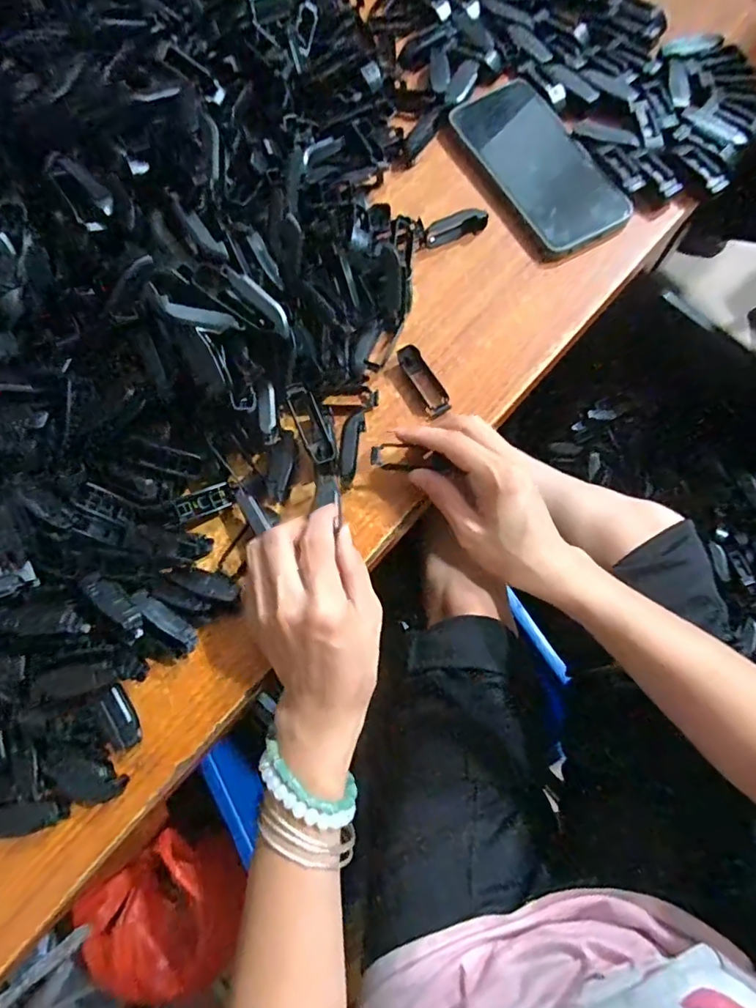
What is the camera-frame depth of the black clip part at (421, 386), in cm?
37.8
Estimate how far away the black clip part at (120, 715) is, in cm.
31.3
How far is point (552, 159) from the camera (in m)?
0.412
